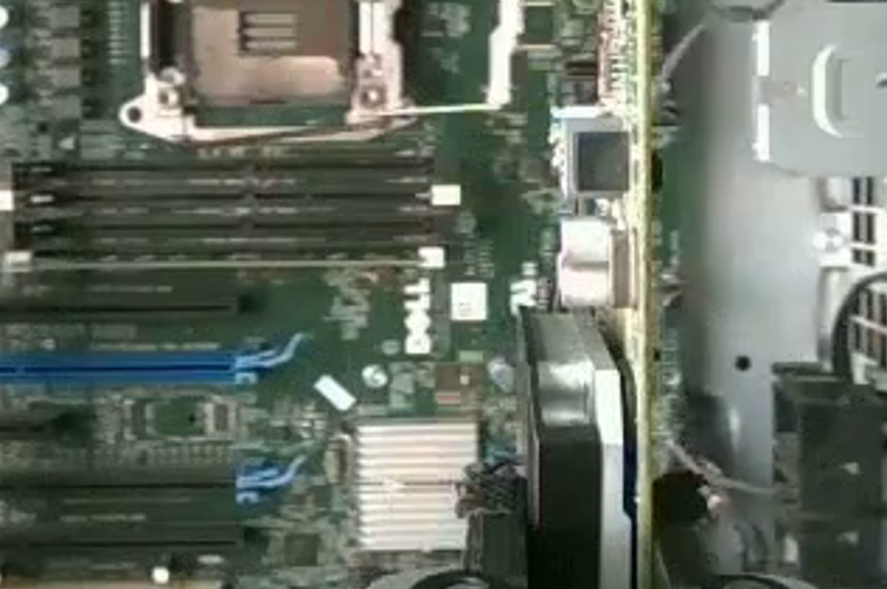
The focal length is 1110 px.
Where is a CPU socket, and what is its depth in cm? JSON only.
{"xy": [268, 18], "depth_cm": 38.0}
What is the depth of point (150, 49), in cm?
37.7
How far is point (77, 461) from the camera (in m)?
0.384
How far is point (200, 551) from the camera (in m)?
0.384
